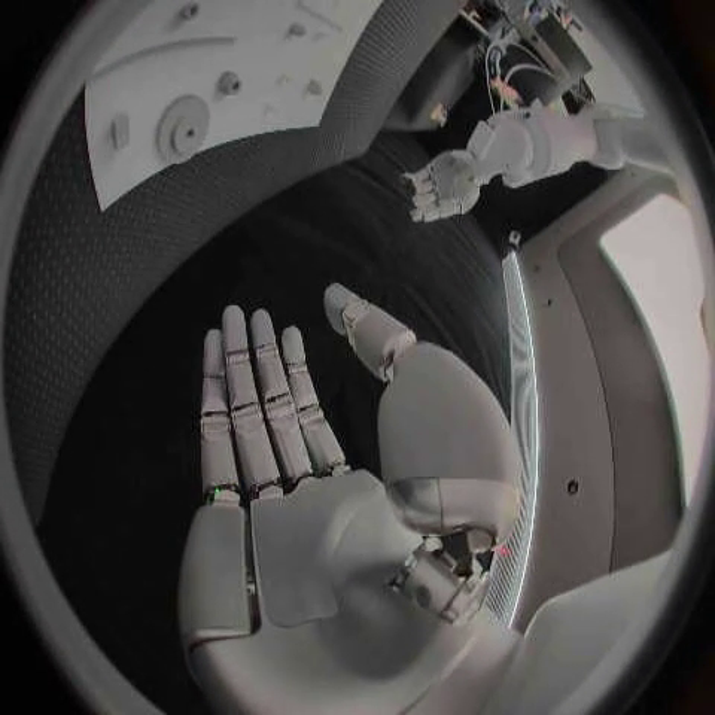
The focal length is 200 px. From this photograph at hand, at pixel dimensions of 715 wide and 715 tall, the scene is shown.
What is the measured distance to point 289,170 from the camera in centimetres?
34.8

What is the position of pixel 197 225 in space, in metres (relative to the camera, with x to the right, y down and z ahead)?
(-0.236, -0.161, 0.226)

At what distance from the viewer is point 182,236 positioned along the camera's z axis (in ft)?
0.687

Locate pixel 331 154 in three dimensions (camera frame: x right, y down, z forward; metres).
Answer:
(-0.055, -0.445, 0.439)

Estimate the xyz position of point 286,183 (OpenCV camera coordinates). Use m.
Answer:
(-0.147, -0.314, 0.375)

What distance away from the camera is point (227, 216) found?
10.97 inches

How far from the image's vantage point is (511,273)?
1960mm

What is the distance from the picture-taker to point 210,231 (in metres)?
0.263

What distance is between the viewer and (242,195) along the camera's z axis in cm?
27.9

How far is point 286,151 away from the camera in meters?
0.295

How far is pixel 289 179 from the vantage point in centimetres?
37.2

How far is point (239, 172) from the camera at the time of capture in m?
0.233
